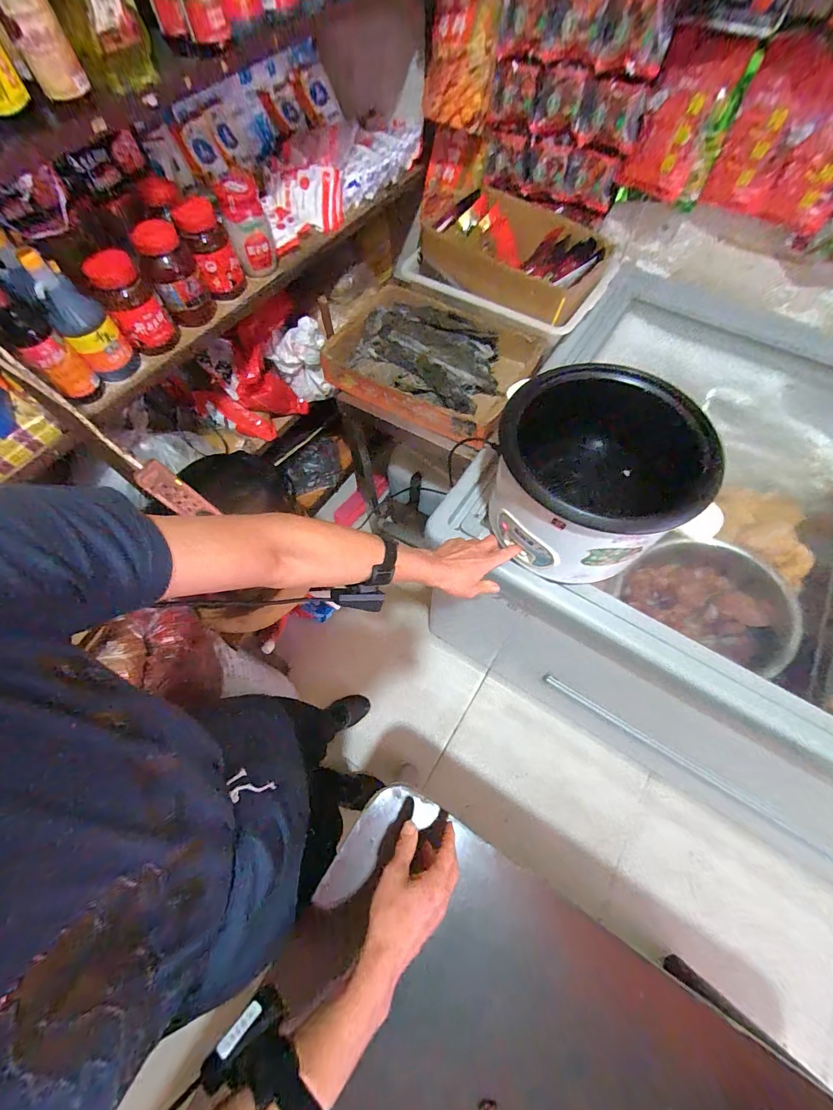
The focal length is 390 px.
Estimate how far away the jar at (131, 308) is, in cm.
75.4
